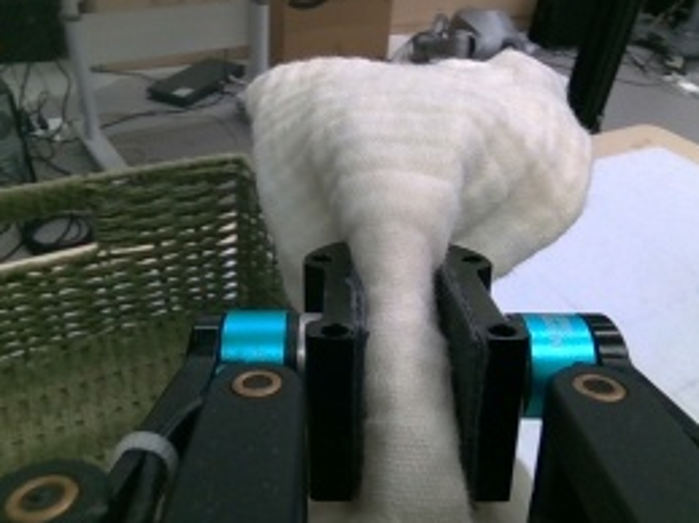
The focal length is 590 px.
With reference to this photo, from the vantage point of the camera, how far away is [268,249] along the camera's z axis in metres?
0.33

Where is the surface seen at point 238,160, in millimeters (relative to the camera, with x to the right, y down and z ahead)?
(-65, -59, 343)

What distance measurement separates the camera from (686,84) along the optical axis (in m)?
2.84

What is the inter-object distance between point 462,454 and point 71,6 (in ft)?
5.90

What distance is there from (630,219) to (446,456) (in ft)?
1.78

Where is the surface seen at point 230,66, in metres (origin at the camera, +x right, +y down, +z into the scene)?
(-0.492, -0.809, 2.411)

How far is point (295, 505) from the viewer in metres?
0.05

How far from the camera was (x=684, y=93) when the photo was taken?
2.77 meters

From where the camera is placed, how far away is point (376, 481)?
8.3 cm

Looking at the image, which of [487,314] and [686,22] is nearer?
[487,314]

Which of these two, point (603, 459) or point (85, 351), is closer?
point (603, 459)

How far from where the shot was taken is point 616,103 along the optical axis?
259.9 cm

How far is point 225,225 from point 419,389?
0.983ft

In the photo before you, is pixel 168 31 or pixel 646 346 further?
pixel 168 31

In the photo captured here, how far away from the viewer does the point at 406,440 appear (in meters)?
0.08

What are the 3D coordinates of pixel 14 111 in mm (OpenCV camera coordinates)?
(-820, -367, 1409)

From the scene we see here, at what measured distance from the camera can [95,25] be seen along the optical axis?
1.66 m

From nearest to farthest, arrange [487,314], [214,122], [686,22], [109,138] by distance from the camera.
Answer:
[487,314] < [109,138] < [214,122] < [686,22]

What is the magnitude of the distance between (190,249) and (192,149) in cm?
164.7

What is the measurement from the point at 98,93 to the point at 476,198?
2.38m

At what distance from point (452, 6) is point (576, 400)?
3.17 metres

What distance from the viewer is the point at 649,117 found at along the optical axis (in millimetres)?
2493

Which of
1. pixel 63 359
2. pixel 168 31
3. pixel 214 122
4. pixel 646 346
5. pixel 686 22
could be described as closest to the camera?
pixel 63 359
